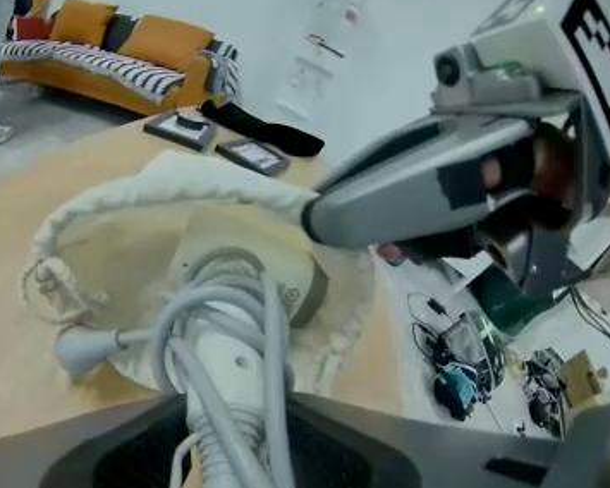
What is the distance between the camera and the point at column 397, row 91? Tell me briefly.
170 cm, roughly.
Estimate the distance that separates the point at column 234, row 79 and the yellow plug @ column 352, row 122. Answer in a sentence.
I can't answer that: there isn't a yellow plug in the photo.
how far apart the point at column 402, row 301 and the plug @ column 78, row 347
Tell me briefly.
Around 150 cm, point to point.
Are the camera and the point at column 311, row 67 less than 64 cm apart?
no
